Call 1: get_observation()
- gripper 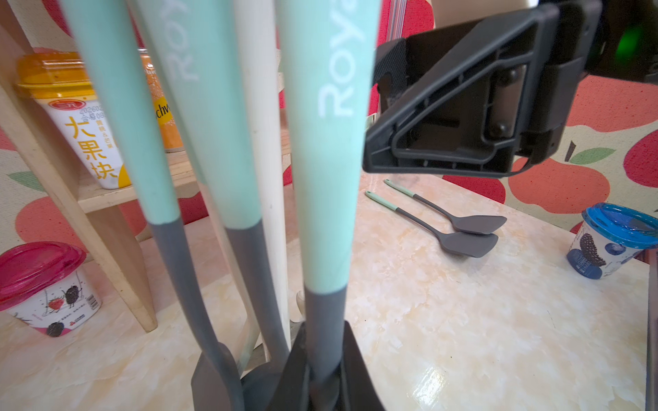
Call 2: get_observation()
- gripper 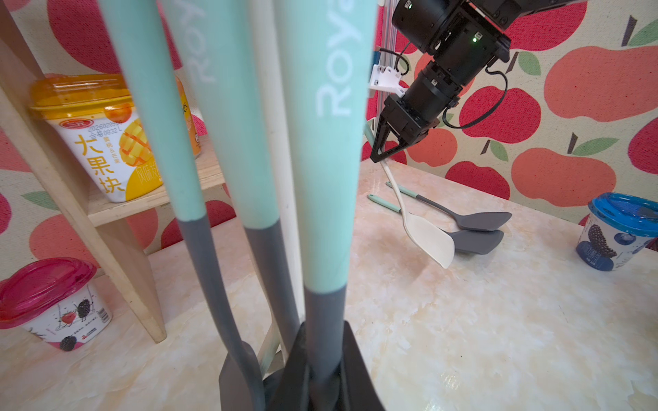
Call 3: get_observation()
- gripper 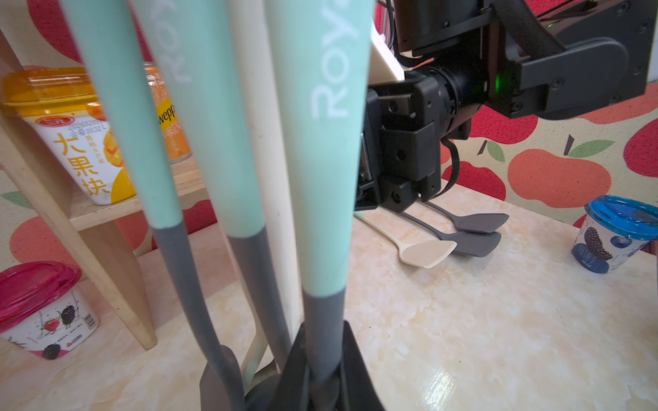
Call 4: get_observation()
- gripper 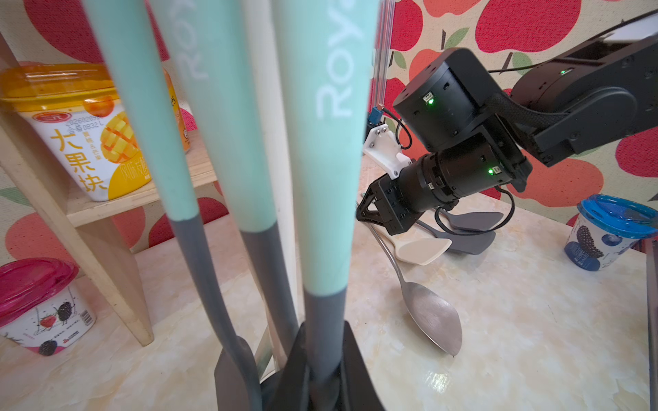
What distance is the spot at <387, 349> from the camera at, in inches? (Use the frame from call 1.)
About 12.7 in.
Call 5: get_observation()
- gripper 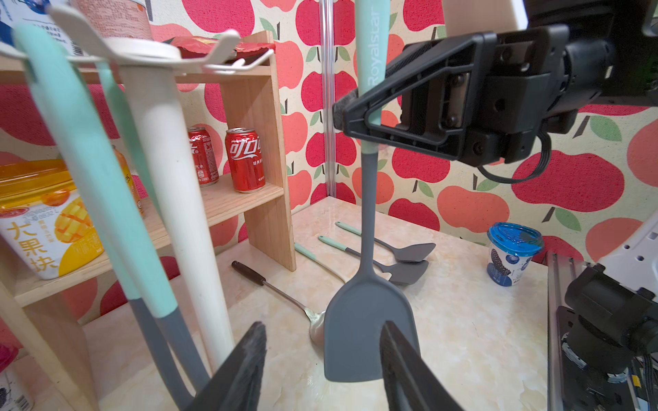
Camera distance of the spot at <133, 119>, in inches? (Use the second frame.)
About 9.4 in.
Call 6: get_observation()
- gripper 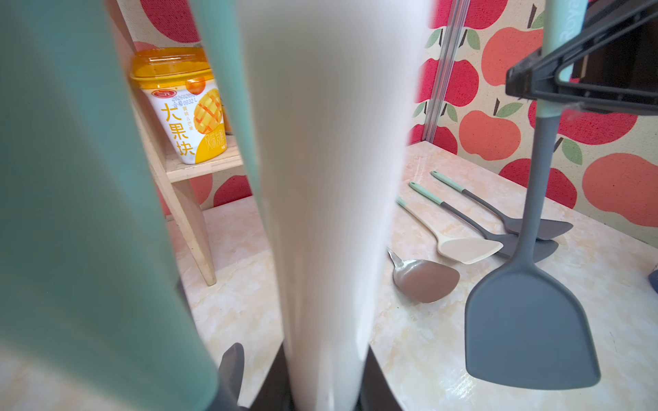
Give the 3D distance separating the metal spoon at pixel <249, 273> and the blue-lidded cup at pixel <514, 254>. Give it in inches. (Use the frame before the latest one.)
About 23.0 in.
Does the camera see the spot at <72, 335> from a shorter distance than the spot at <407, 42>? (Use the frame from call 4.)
Yes.
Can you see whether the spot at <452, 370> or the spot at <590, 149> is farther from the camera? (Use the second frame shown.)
The spot at <590, 149>.
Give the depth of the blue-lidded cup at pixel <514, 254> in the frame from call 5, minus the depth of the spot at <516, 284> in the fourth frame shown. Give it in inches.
2.5 in.
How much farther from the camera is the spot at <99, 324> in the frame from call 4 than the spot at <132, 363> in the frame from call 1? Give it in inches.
1.9 in.
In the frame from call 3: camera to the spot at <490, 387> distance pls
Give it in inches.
About 11.2 in.
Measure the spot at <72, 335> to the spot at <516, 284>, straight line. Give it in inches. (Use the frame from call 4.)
About 27.8 in.
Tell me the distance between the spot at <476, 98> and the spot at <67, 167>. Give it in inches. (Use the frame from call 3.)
About 13.6 in.
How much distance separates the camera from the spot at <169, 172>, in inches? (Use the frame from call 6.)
About 11.2 in.
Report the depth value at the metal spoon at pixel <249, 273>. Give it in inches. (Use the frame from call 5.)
About 22.2 in.
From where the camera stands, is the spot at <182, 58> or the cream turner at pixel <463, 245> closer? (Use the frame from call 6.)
The spot at <182, 58>.
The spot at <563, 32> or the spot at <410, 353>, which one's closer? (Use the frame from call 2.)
The spot at <410, 353>.
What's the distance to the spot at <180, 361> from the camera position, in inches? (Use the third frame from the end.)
About 12.4 in.
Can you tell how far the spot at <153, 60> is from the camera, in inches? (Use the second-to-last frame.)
About 3.4 in.
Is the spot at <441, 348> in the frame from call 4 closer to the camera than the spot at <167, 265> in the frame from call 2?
Yes.
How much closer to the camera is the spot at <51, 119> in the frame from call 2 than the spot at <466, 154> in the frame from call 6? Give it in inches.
23.9 in.
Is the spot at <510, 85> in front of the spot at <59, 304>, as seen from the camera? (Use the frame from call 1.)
Yes.
